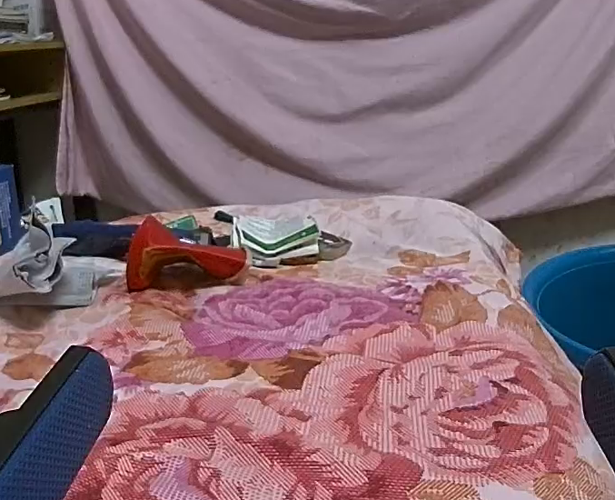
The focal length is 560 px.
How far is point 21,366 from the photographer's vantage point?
0.247m

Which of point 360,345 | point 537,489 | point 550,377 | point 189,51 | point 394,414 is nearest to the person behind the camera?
point 537,489

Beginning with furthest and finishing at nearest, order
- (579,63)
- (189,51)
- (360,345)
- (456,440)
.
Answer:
(189,51) > (579,63) > (360,345) > (456,440)

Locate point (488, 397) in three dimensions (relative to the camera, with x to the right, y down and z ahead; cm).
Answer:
(7.5, 6.4, 22.3)

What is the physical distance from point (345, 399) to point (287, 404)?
0.024 metres

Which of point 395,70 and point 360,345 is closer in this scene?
point 360,345

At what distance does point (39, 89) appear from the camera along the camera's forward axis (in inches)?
49.55

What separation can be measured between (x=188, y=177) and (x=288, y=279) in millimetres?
947

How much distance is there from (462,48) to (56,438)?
47.26 inches

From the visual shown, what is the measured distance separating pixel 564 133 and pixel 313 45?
0.593 meters

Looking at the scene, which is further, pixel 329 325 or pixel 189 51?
pixel 189 51

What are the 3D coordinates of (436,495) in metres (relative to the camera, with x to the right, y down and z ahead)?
(0.041, 0.082, 0.168)

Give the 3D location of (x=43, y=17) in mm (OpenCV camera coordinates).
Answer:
(-701, -582, 1248)

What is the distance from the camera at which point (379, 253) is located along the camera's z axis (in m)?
0.428

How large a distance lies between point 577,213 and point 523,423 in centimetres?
118.7

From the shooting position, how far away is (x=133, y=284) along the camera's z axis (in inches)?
13.09

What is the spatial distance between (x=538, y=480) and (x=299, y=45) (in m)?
1.157

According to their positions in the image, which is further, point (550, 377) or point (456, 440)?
point (550, 377)

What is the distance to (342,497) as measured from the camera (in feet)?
0.549

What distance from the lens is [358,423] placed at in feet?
0.693

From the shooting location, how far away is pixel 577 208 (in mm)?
1232

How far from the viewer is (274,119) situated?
1.219 meters

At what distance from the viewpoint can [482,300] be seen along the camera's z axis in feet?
1.055
